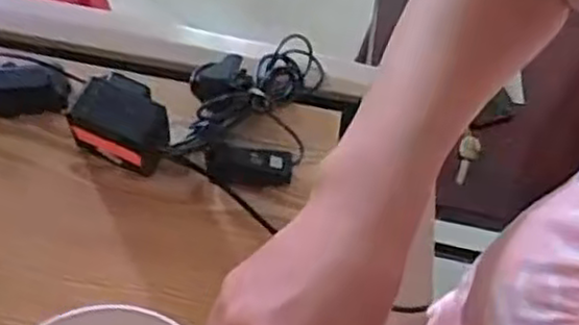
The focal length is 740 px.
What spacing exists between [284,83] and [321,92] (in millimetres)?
40

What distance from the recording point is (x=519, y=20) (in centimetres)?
37.7

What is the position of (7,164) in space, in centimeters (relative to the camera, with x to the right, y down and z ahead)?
(-26.0, 0.1, 66.6)

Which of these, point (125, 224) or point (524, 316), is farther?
point (125, 224)

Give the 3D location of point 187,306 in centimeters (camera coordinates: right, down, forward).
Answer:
(-8.9, 12.4, 63.6)

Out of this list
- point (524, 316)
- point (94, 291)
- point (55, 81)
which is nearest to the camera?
point (524, 316)

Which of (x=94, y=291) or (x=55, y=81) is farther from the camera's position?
(x=55, y=81)

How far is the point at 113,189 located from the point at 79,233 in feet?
0.16

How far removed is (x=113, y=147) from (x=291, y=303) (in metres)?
0.38

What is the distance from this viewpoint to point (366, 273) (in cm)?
31.6

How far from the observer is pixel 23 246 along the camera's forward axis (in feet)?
2.10

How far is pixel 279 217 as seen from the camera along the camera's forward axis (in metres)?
0.68

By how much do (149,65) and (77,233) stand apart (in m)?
0.20

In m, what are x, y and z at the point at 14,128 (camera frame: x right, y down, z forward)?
(-0.262, -0.032, 0.684)

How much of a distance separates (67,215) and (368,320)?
413mm

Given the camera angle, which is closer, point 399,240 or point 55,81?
point 399,240

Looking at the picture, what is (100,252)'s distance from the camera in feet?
2.11

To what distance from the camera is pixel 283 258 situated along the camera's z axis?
12.87 inches

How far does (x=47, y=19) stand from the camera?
74.8 centimetres

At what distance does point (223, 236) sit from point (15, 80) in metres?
0.25

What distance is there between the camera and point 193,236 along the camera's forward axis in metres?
0.66

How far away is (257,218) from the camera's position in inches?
25.84

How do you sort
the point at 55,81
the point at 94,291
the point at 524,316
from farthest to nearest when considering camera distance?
the point at 55,81 > the point at 94,291 > the point at 524,316
